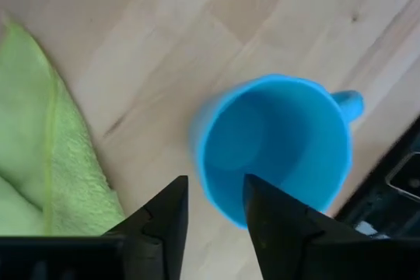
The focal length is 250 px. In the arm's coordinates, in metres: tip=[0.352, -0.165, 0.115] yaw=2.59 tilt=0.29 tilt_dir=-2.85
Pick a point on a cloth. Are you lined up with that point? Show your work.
Cloth: at (14, 155)
Going straight down, the gripper lands at: (173, 146)
Offset right in the picture: about -0.127 m
Offset up in the picture: about -0.002 m
Picture right, in the arm's axes = (cos(yaw), sin(yaw)) = (cos(2.59), sin(2.59)) = (-0.852, 0.524)
Picture up, in the arm's axes = (-sin(yaw), cos(yaw)) = (-0.524, -0.852)
Move = offset right * picture right + offset up * picture up = -0.127 * (-0.852, 0.524) + (-0.002) * (-0.524, -0.852) = (0.109, -0.065) m
New position = tip + move = (0.352, -0.165) + (0.109, -0.065) = (0.461, -0.230) m
Length of the move = sqrt(0.109^2 + (-0.065)^2) = 0.127 m
Lined up (within 0.02 m)? 0.127 >= 0.02, so no
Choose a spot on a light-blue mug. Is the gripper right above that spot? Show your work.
Light-blue mug: at (274, 144)
Going straight down, the gripper lands at: (173, 146)
Offset right in the picture: about 0.079 m
Offset up in the picture: about 0.004 m
Picture right, in the arm's axes = (cos(yaw), sin(yaw)) = (cos(2.59), sin(2.59)) = (-0.852, 0.524)
Picture up, in the arm's axes = (-sin(yaw), cos(yaw)) = (-0.524, -0.852)
Move = offset right * picture right + offset up * picture up = 0.079 * (-0.852, 0.524) + 0.004 * (-0.524, -0.852) = (-0.069, 0.038) m
New position = tip + move = (0.352, -0.165) + (-0.069, 0.038) = (0.283, -0.127) m
Length of the move = sqrt((-0.069)^2 + 0.038^2) = 0.079 m
Lined up (within 0.02 m)? 0.079 >= 0.02, so no
